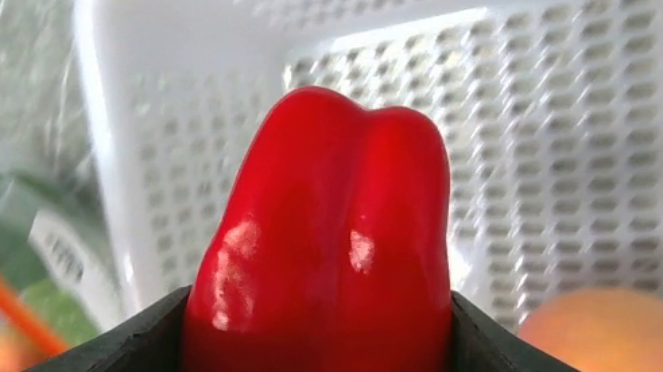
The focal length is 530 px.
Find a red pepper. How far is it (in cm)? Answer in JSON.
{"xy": [317, 320], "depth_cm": 11.2}
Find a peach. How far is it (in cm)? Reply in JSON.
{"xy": [625, 338], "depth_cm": 18.8}
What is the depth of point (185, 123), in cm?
24.4
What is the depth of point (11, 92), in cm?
40.0
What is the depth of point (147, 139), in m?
0.23
